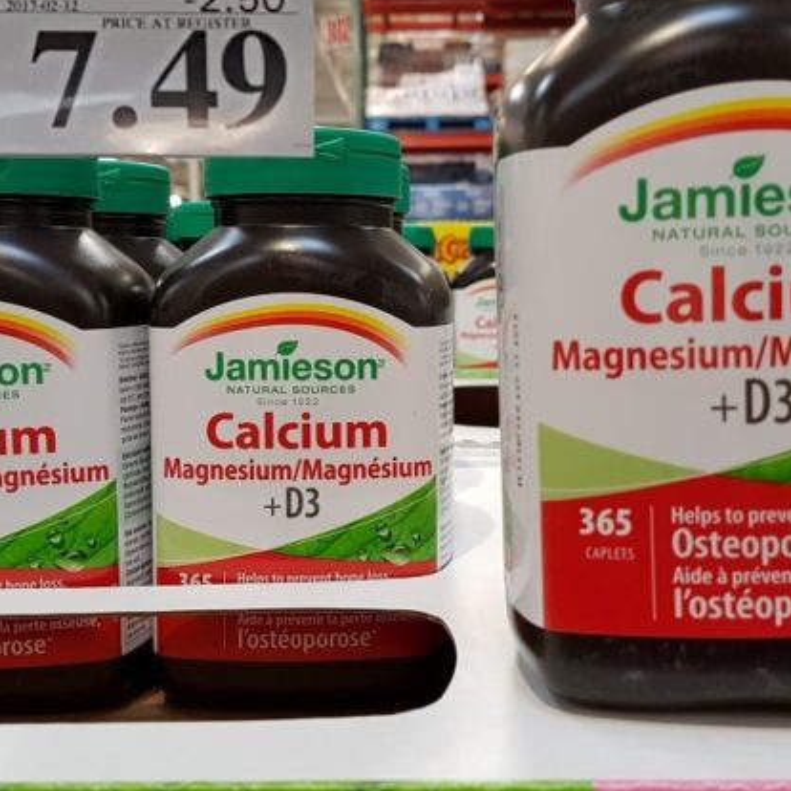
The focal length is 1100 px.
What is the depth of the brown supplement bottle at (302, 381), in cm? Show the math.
Opposite edges: (320, 126), (320, 709)
Real span: about 18.3 cm
Span in the image = 709 - 126 = 583 px
Distance from the camera = focal length * real span / span in the image = 1100 * 18.3 / 583 = 34.5 cm
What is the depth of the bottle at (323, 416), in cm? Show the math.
Opposite edges: (319, 127), (326, 709)
Real span: about 18.3 cm
Span in the image = sqrt((326 - 319)^2 + (709 - 127)^2) = 582 px
Distance from the camera = focal length * real span / span in the image = 1100 * 18.3 / 582 = 34.6 cm
